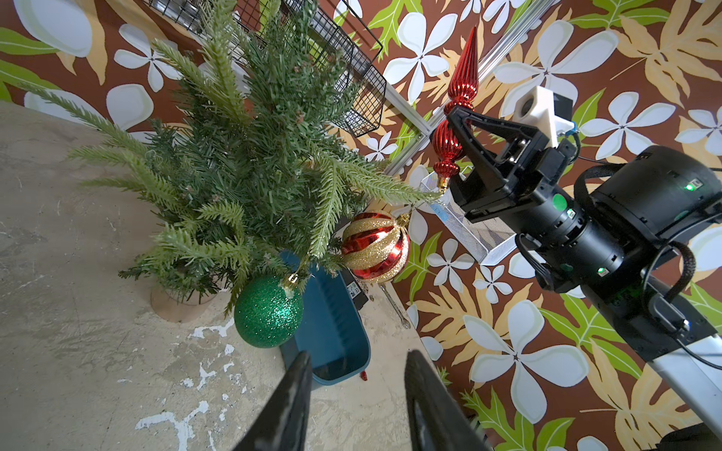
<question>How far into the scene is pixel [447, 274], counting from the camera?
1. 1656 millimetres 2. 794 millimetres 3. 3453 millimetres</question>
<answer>2</answer>
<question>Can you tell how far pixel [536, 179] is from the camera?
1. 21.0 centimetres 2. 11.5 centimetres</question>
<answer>1</answer>
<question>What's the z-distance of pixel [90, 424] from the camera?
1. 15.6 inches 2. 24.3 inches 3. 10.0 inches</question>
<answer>3</answer>
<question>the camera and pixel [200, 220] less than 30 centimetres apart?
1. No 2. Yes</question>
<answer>2</answer>
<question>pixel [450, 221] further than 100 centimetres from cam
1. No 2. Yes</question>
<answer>1</answer>
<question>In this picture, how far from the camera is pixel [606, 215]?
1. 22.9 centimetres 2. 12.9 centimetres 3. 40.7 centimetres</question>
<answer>1</answer>
